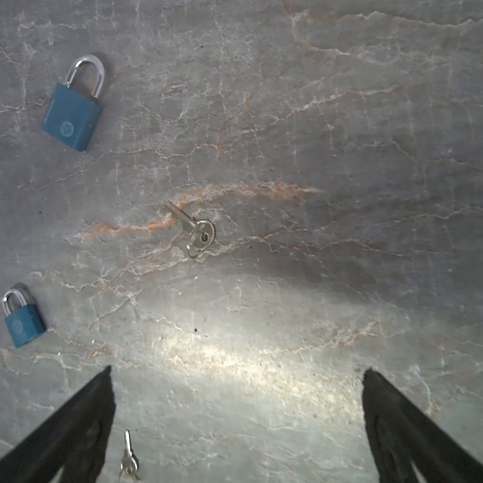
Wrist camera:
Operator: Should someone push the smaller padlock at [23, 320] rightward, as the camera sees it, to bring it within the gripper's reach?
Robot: yes
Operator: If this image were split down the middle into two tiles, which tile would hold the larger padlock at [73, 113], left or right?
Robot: left
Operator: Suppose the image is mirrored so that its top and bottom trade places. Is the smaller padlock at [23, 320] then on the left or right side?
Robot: left
